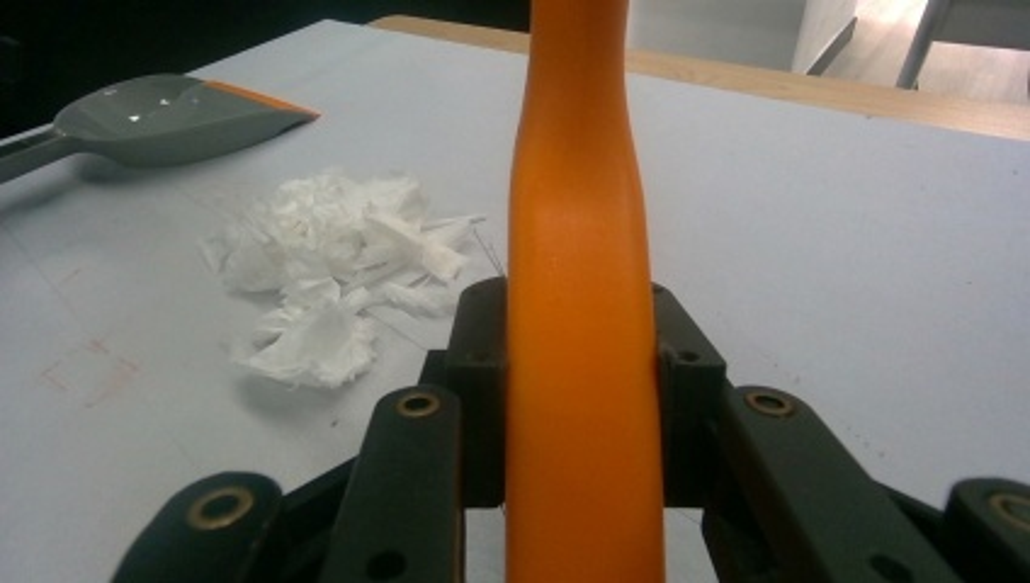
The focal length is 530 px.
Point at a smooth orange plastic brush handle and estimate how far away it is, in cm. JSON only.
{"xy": [584, 438], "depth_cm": 7.5}
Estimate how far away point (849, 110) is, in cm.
38.0
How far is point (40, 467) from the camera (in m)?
0.204
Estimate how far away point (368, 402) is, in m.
0.211
